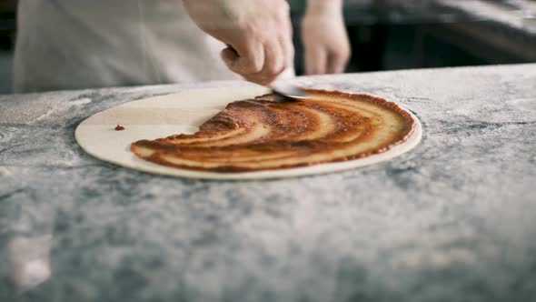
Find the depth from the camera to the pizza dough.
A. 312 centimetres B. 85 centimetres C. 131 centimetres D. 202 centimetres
B. 85 centimetres
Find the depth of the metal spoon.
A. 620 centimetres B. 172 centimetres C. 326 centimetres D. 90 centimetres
D. 90 centimetres
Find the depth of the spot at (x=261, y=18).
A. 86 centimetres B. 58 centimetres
A. 86 centimetres
